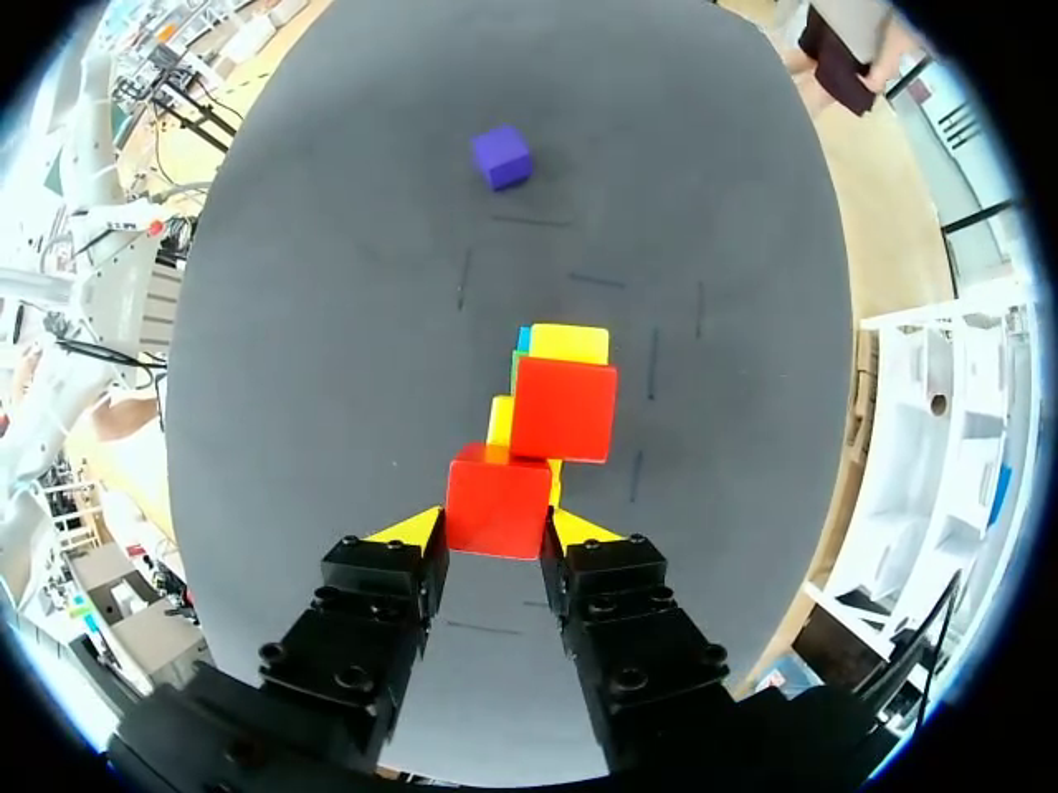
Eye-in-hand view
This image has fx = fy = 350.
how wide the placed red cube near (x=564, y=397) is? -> The real width of the placed red cube near (x=564, y=397) is roughly 3.0 centimeters.
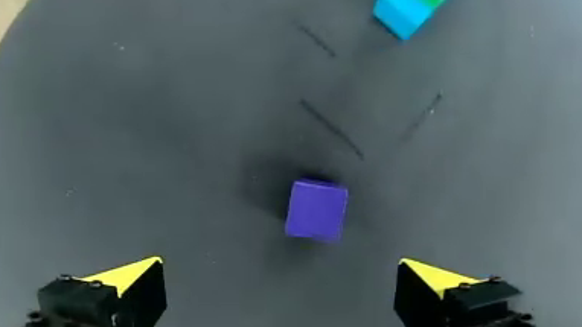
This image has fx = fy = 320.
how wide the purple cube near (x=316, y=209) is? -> The real width of the purple cube near (x=316, y=209) is roughly 3.0 centimeters.
